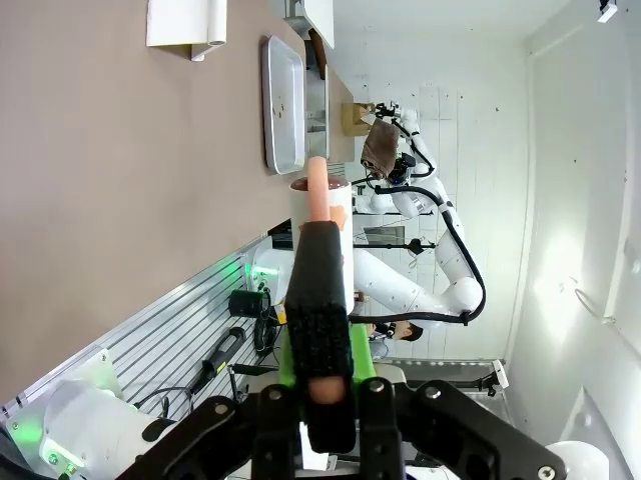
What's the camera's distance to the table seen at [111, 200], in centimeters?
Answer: About 37.0 cm.
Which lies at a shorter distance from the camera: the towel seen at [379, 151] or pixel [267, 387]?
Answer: That's pixel [267, 387].
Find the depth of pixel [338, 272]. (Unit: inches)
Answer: I'd estimate 4.7 in.
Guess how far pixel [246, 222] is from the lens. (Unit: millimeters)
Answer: Its depth is about 763 mm.
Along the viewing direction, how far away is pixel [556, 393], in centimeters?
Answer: Looks like 263.9 cm.
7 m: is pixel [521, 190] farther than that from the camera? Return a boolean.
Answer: False
